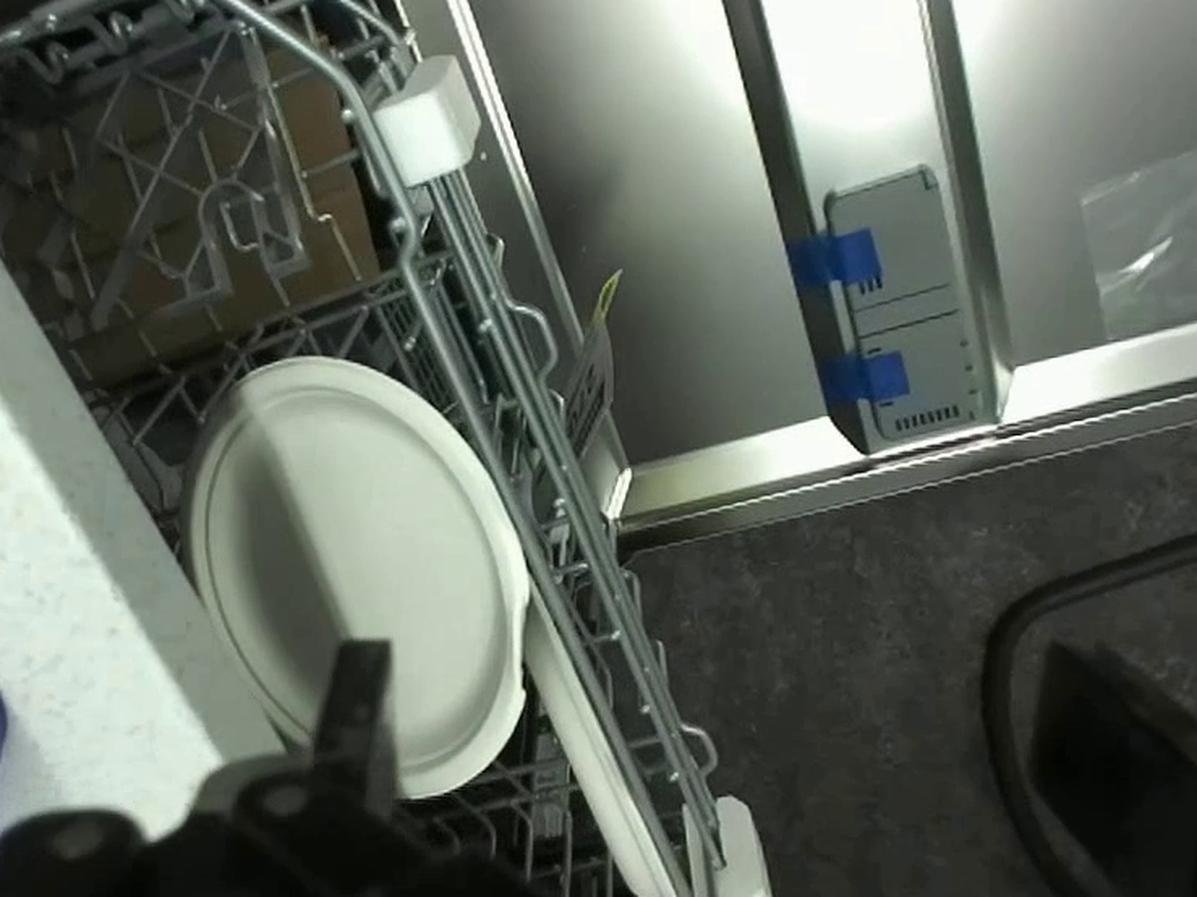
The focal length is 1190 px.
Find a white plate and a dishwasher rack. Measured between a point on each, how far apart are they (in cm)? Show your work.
White plate: at (350, 544), depth ≈ 46.9 cm
Dishwasher rack: at (135, 39), depth ≈ 38.0 cm
Difference in the image plane ≈ 17.3 cm
Depth difference = 46.9 - 38.0 = 8.9 cm
Distance = √(difference in the image plane² + depth difference²) = √(17.3² + 8.9²) = 19.5 cm
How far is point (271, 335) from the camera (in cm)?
43.4
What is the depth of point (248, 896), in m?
0.110
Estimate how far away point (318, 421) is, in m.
0.454
